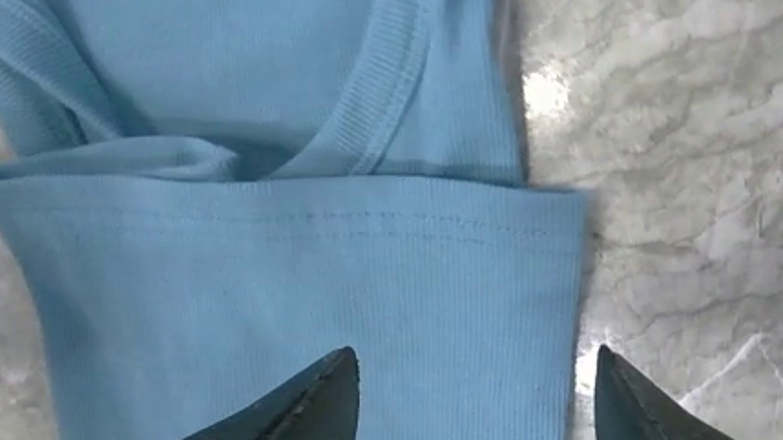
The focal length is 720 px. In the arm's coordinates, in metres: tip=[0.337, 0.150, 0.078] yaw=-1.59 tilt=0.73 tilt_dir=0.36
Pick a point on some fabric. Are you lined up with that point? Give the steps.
Fabric: pixel (247, 95)
Where the gripper would land if lowered vertically: (548, 302)
Offset right in the picture ≈ -0.099 m
Offset up in the picture ≈ 0.058 m
Picture right, in the arm's axes = (cos(yaw), sin(yaw)) = (cos(-1.59), sin(-1.59)) = (-0.019, -1.000)
Picture up, in the arm's axes = (-sin(yaw), cos(yaw)) = (1.000, -0.019)
Move = offset right × picture right + offset up × picture up = -0.099 × (-0.019, -1.000) + 0.058 × (1.000, -0.019) = (0.060, 0.098) m
New position = tip + move = (0.337, 0.150) + (0.060, 0.098) = (0.397, 0.248) m
Length of the move = √(0.060² + 0.098²) = 0.115 m
Lined up (within 0.02 m)? 0.115 ≥ 0.02, so no
